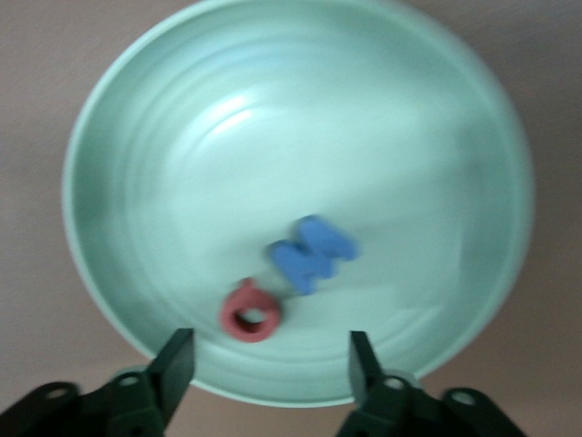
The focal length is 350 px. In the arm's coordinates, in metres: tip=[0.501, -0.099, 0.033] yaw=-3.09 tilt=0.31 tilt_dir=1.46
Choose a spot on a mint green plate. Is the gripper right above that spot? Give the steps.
Mint green plate: at (253, 116)
Where the gripper would land: (277, 317)
Offset right in the image ≈ -0.007 m
Offset up in the image ≈ 0.104 m
Image right, in the arm's axes = (cos(yaw), sin(yaw)) = (cos(-3.09), sin(-3.09)) = (-0.999, -0.052)
Image up, in the arm's axes = (-sin(yaw), cos(yaw)) = (0.052, -0.999)
Move = offset right × image right + offset up × image up = -0.007 × (-0.999, -0.052) + 0.104 × (0.052, -0.999) = (0.012, -0.104) m
Goal = tip + move = (0.501, -0.099) + (0.012, -0.104) = (0.513, -0.203) m
Length of the move = √(0.012² + (-0.104)²) = 0.105 m
Lined up (within 0.02 m)? 0.105 ≥ 0.02, so no
